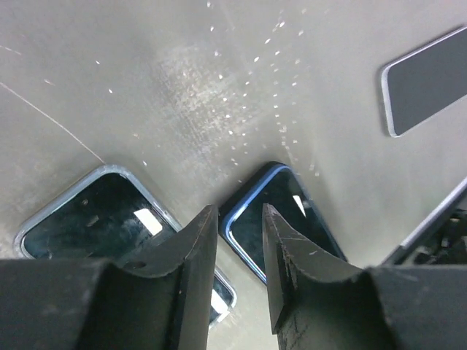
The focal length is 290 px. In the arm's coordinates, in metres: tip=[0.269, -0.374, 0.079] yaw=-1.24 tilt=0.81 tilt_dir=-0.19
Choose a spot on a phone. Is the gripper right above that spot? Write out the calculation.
Phone: at (425, 80)
Where the gripper would land: (198, 187)
Offset right in the image ≈ 0.238 m
Offset up in the image ≈ 0.085 m
Image right, in the arm's axes = (cos(yaw), sin(yaw)) = (cos(-1.24), sin(-1.24)) = (0.325, -0.946)
Image up, in the arm's axes = (-sin(yaw), cos(yaw)) = (0.946, 0.325)
Move = offset right * image right + offset up * image up = 0.238 * (0.325, -0.946) + 0.085 * (0.946, 0.325) = (0.158, -0.198) m
Goal = tip + move = (0.269, -0.374) + (0.158, -0.198) = (0.427, -0.572) m
Length of the move = sqrt(0.158^2 + (-0.198)^2) = 0.253 m
Lined up (within 0.02 m)? 0.253 >= 0.02, so no
